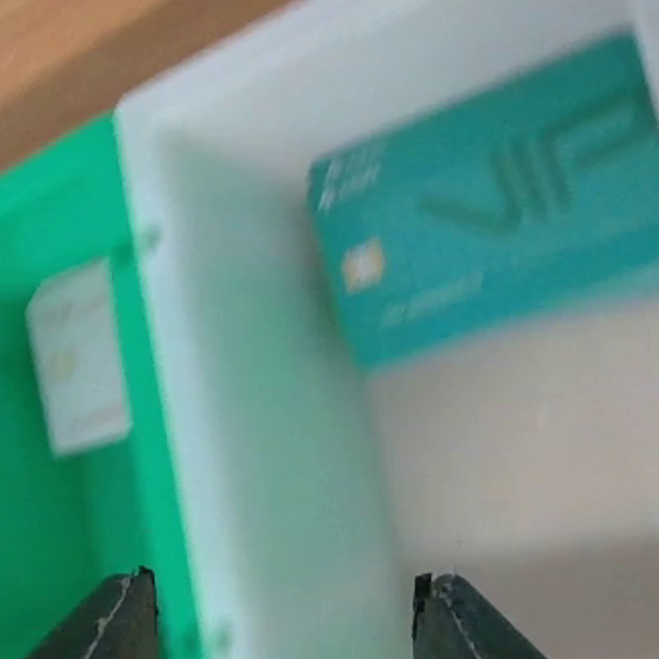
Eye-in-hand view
(1) Would nudging the teal card at [525, 200] a little to the right in the camera's view make the gap between the teal card at [525, 200] and the gripper smaller or larger?
1. larger
2. smaller
Solution: 1. larger
(2) Would a small pan to the right move the white bin at [631, 468] closer to the edge of the picture?
1. yes
2. no
Solution: 2. no
